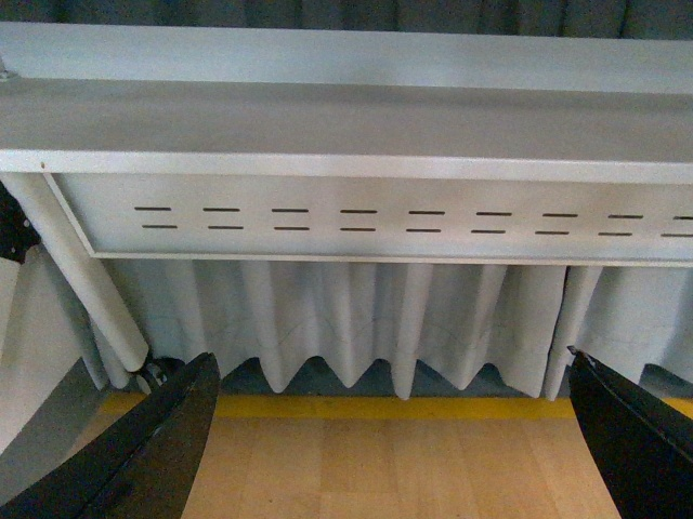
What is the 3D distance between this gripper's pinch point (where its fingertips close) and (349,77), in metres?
0.498

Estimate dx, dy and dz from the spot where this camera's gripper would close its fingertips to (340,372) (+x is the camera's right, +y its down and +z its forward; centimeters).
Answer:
(-1.9, 17.4, 69.1)

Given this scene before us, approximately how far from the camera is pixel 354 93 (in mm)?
518

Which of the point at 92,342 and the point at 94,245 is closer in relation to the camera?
the point at 94,245

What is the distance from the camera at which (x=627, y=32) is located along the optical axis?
55.0 cm

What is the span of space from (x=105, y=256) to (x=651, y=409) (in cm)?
55.4

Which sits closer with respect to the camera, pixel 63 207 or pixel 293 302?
pixel 63 207

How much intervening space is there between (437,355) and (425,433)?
0.489 ft

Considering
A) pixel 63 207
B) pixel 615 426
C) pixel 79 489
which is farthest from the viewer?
pixel 63 207

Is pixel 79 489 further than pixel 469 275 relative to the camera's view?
No

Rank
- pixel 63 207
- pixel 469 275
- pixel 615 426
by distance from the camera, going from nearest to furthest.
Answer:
pixel 615 426 < pixel 63 207 < pixel 469 275

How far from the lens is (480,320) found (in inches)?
29.10

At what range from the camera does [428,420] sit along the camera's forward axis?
77.7 cm

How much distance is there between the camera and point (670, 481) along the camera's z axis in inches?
2.79

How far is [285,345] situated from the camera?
2.556ft

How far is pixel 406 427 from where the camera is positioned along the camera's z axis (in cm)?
76.2

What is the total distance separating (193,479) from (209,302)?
0.691 m

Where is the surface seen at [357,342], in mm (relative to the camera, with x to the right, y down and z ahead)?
(21, 134, 760)

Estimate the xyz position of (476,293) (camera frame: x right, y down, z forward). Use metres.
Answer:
(0.217, 0.046, 0.717)

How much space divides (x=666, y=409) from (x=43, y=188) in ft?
1.793

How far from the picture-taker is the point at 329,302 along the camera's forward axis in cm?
71.1

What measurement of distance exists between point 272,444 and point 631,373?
2.139ft

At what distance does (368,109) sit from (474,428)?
1.897ft

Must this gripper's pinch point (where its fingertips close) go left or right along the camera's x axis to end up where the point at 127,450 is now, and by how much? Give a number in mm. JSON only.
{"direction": "left", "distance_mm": 44}

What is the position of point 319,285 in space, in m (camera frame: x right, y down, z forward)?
(-0.045, 0.035, 0.742)

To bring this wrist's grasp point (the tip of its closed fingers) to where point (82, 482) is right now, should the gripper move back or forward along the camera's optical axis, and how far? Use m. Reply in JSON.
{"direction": "back", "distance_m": 0.039}

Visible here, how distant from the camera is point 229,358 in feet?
2.659
